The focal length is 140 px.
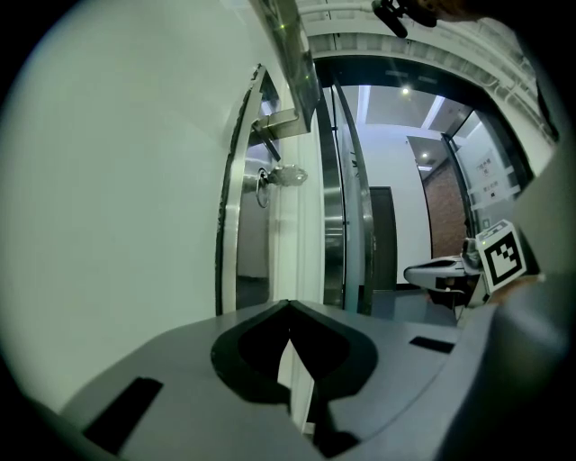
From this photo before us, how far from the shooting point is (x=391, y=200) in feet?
8.560

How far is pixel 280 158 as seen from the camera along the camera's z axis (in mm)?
158

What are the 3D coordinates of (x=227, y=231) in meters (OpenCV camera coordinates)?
(-0.039, 0.001, 0.086)

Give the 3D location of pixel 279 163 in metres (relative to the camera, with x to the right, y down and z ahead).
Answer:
(-0.008, -0.084, 0.159)

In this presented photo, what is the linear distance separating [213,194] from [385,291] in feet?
11.091

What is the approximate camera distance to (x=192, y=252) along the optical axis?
6.7cm

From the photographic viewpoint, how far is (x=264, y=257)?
12.4 centimetres

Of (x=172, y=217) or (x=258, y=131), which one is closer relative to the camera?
(x=172, y=217)

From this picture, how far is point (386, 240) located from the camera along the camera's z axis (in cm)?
253.8

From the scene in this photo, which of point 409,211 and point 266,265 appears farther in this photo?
point 409,211

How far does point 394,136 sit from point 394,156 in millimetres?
743

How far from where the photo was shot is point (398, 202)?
8.392 ft

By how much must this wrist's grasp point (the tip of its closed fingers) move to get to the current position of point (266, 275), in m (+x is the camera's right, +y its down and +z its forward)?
(-0.027, -0.010, 0.018)

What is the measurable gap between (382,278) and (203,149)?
334.9 centimetres

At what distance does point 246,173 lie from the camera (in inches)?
3.76

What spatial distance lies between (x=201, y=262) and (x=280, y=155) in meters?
0.150

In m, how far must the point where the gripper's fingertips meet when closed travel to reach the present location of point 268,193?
0.096

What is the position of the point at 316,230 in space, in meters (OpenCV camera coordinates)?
(0.048, -0.001, 0.211)

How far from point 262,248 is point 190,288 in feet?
0.223

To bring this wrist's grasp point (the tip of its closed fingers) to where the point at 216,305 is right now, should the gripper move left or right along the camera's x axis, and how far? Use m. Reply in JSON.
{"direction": "left", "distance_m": 0.054}

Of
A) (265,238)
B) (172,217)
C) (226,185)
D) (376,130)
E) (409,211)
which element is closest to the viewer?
(172,217)

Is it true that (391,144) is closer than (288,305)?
No

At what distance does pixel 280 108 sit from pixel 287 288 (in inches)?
10.41

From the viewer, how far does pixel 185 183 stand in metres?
0.063

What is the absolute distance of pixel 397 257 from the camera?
7.880 feet

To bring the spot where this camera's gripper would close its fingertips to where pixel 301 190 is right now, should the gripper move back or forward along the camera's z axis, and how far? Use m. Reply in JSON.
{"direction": "forward", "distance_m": 0.065}

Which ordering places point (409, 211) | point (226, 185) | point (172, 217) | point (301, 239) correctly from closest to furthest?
1. point (172, 217)
2. point (226, 185)
3. point (301, 239)
4. point (409, 211)
